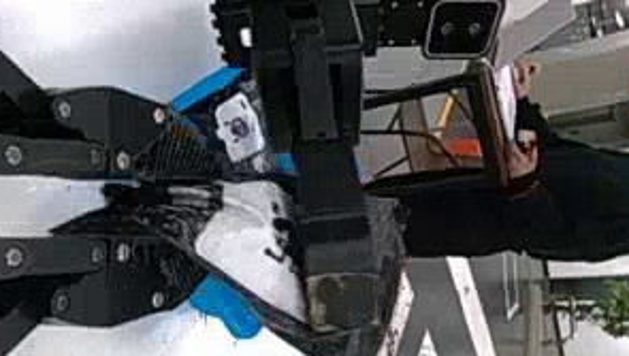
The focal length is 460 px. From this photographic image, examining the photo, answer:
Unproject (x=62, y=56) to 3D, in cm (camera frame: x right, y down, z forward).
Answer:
(-20.4, -9.9, 40.3)

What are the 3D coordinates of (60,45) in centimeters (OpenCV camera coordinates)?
(-20.6, -10.7, 40.4)

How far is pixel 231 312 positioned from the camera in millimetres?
438

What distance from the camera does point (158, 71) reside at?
484 mm

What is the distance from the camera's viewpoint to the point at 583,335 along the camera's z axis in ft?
18.912

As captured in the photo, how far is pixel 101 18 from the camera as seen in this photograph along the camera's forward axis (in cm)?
44.0

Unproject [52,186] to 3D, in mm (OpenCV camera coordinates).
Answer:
(-209, 8, 391)

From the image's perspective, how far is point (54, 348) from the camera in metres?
0.377

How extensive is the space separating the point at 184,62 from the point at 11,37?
0.551 feet

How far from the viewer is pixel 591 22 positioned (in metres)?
4.160

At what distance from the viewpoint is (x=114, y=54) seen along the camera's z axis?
17.53 inches

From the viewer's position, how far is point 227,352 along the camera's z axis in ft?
1.736

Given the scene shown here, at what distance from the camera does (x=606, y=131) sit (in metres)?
4.613
